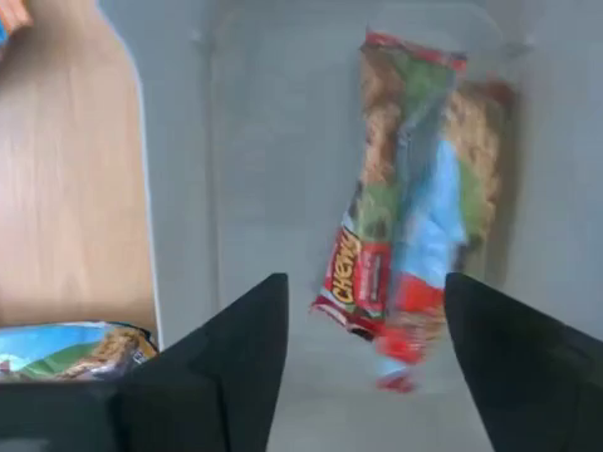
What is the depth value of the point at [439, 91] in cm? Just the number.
13.9
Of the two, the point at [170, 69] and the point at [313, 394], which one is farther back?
point at [313, 394]
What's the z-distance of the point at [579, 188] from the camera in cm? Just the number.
12.0
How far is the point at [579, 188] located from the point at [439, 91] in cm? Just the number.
5.5
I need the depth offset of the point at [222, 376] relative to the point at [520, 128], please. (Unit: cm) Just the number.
-8.6
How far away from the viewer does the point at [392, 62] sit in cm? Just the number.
14.2
